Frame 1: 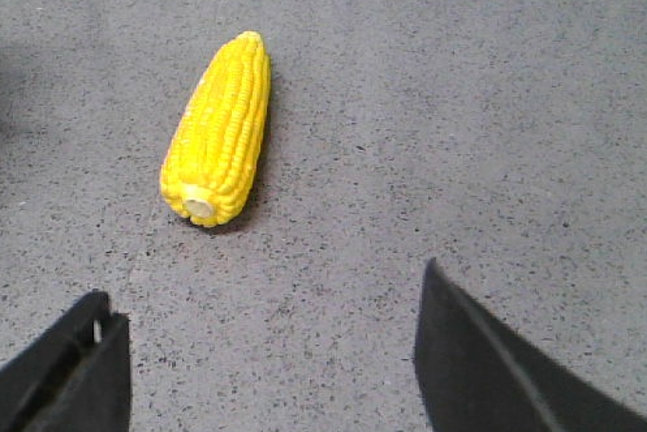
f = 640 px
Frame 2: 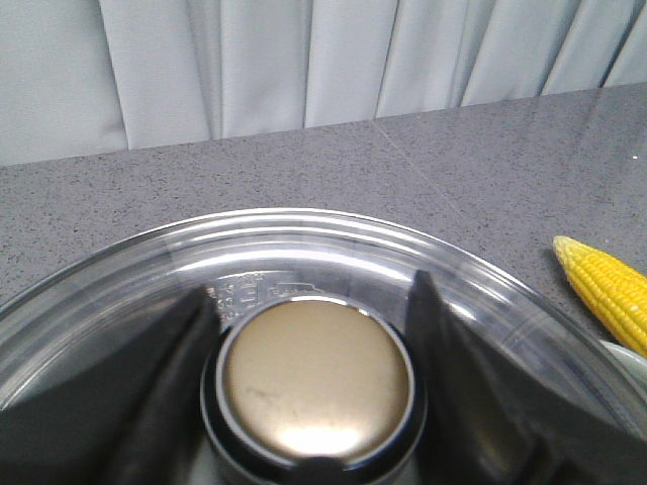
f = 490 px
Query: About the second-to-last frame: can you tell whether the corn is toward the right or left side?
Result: left
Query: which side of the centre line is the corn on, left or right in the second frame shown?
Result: right
